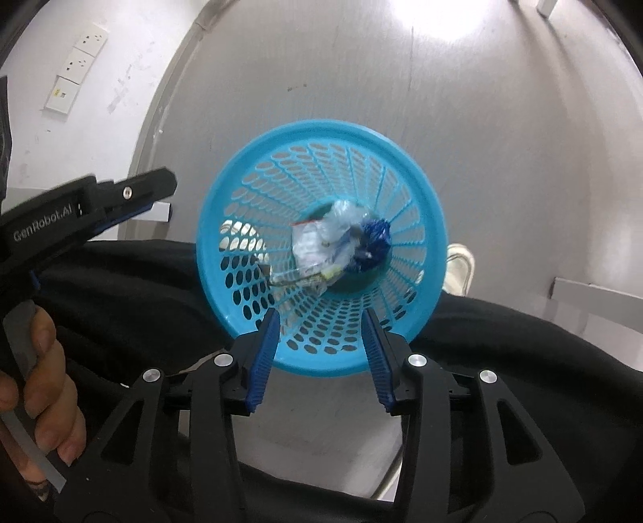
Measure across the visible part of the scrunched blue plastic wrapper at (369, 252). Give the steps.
Actual size ≈ 9.2 cm
Edges: (363, 272), (381, 219)
Size in the image = sqrt((381 - 363)^2 + (272 - 219)^2) = 56 px
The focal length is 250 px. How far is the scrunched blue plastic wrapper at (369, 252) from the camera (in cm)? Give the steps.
Depth = focal length * actual size / size in the image = 250 * 9.2 / 56 = 41.1 cm
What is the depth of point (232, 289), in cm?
28.3
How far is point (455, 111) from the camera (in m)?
0.396
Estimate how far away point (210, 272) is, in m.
0.261
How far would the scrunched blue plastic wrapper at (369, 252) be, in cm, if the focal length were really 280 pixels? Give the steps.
Depth = focal length * actual size / size in the image = 280 * 9.2 / 56 = 46.0 cm
